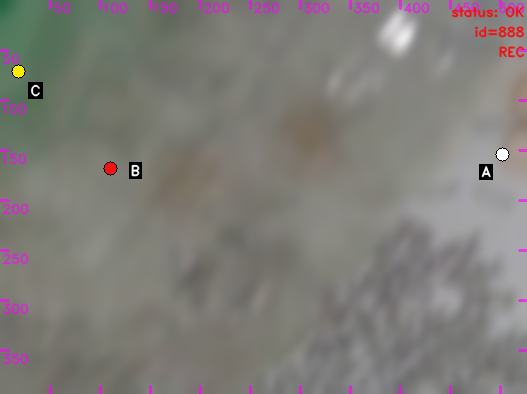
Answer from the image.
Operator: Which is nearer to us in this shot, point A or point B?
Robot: Point B is nearer the lens.
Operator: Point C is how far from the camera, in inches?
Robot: It's about 6 in away.
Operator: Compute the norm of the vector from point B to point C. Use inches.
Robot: 3 in
